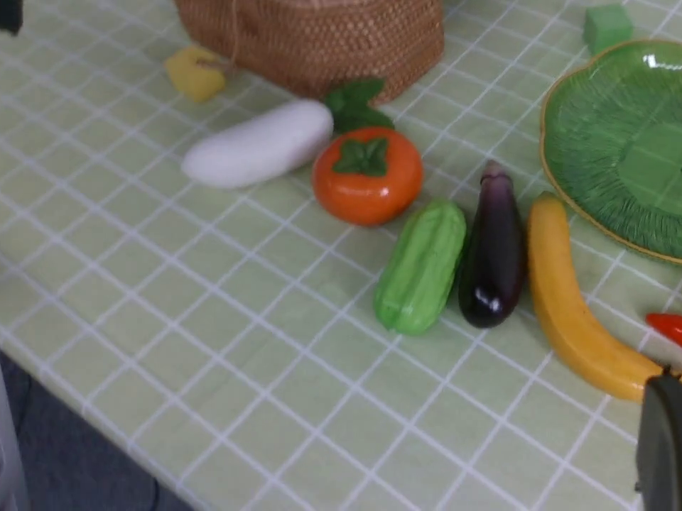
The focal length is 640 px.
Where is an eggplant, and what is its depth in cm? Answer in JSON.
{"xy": [495, 256], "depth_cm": 45.9}
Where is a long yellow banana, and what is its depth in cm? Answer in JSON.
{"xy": [609, 364], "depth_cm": 41.7}
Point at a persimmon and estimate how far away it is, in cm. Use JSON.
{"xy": [369, 169], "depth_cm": 48.3}
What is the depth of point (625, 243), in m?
0.464
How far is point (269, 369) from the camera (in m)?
0.457
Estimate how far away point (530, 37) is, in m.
0.656
